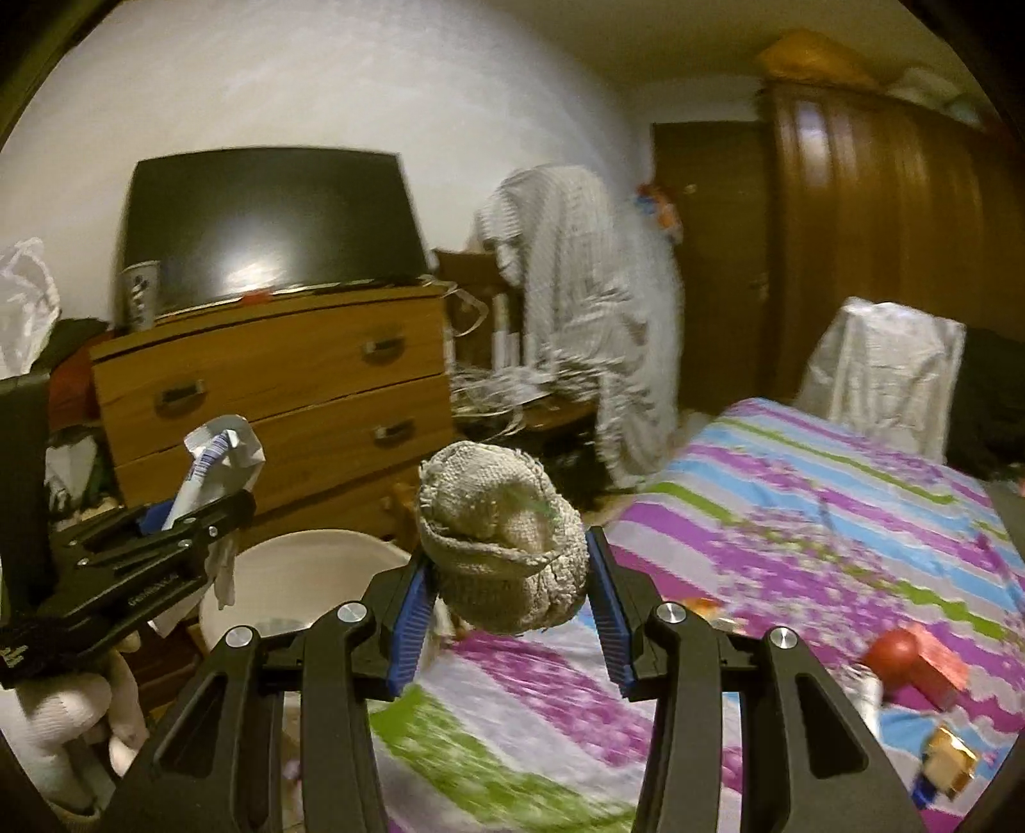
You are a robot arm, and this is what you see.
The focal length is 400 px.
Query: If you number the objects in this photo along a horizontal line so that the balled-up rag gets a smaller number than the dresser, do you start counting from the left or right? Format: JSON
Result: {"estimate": "right"}
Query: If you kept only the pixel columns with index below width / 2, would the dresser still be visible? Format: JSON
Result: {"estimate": "yes"}
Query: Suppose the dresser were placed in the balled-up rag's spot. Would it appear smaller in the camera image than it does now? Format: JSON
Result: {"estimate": "no"}
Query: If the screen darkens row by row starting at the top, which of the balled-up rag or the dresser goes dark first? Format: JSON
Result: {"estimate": "the dresser"}
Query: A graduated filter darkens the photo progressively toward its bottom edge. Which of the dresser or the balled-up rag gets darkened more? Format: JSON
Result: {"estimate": "the balled-up rag"}
